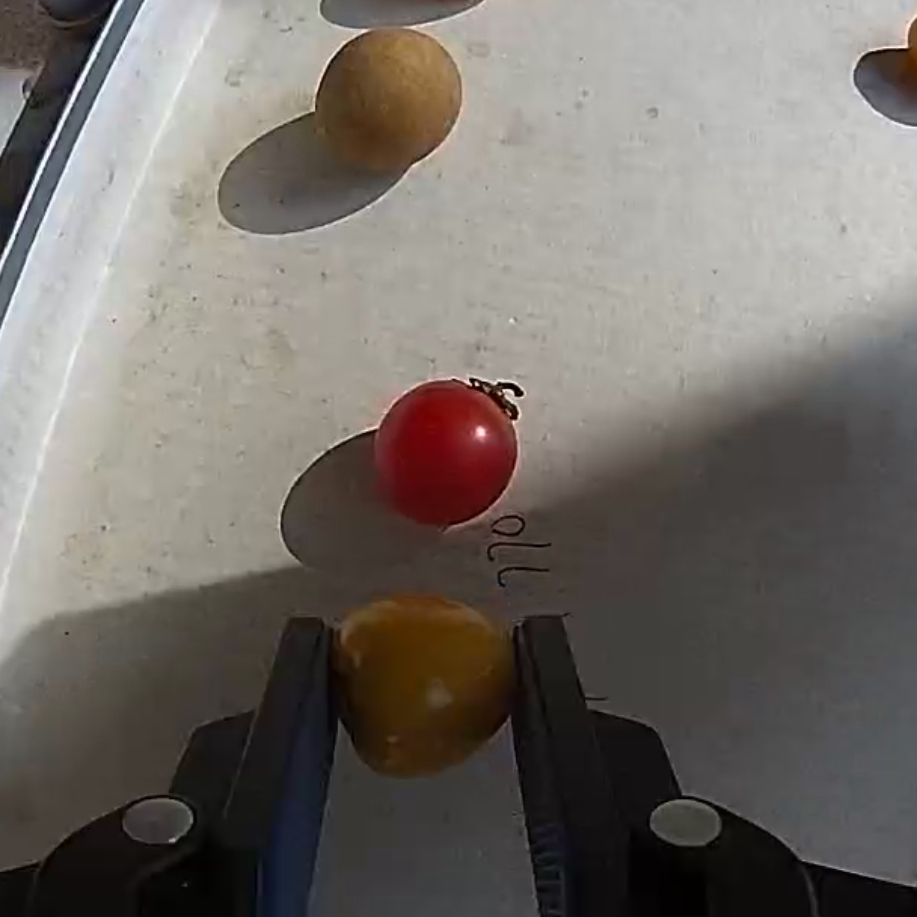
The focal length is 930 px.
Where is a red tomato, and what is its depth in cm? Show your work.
Pixel: (444, 451)
Endpoints: (439, 530), (449, 379)
Span in the image = √((449 - 439)² + (530 - 379)²) = 151 px
Physical span ≈ 2.3 cm
Depth = focal length × physical span / span in the image = 930 × 2.3 / 151 = 14.2 cm
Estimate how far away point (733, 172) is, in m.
0.17
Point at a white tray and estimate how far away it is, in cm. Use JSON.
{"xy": [147, 11], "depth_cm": 15.5}
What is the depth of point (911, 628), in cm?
14.7
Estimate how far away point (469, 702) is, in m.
0.11
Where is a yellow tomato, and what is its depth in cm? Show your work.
Pixel: (426, 682)
Endpoints: (416, 597), (435, 774)
Span in the image = √((435 - 416)² + (774 - 597)²) = 178 px
Physical span ≈ 2.2 cm
Depth = focal length × physical span / span in the image = 930 × 2.2 / 178 = 11.5 cm
